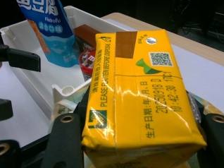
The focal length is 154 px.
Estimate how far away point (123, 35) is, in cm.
10.2
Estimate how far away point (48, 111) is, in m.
0.28
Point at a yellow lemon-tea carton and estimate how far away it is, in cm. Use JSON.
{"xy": [137, 94], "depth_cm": 7.3}
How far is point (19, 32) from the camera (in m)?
0.38
